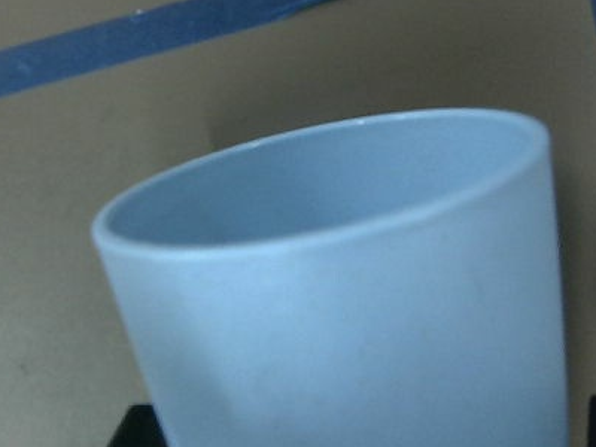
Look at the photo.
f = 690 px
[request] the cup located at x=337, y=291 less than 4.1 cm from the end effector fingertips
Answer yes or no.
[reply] no
